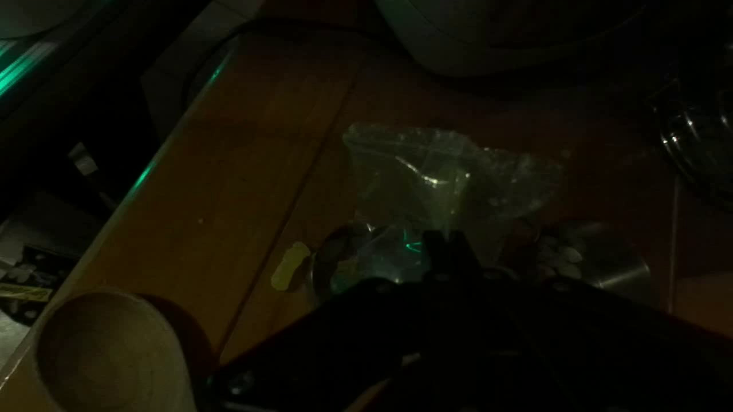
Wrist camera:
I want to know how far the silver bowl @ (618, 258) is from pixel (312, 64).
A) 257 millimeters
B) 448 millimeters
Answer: A)
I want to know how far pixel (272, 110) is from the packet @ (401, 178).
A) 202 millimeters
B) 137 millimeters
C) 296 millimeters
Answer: B)
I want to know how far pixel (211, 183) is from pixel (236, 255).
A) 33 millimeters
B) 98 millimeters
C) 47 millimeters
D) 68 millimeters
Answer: C)
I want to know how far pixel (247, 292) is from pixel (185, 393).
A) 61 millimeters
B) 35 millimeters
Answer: A)
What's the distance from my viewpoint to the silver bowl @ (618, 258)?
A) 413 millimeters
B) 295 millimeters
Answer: B)
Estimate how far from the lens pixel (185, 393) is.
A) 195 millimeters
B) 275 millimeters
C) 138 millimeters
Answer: A)
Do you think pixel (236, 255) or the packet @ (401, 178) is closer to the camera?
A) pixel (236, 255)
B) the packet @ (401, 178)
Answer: B)
